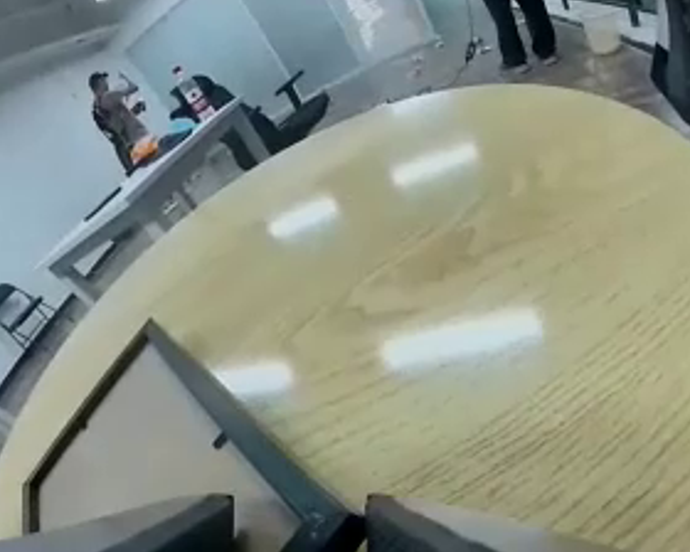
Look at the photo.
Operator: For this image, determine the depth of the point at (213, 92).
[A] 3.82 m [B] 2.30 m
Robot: [B]
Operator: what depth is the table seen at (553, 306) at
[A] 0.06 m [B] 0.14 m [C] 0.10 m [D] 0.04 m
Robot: [B]
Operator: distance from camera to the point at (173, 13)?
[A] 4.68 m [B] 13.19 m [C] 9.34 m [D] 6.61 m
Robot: [A]
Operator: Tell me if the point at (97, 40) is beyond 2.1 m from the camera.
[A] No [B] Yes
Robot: [B]
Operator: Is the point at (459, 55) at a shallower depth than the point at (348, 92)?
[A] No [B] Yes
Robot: [B]
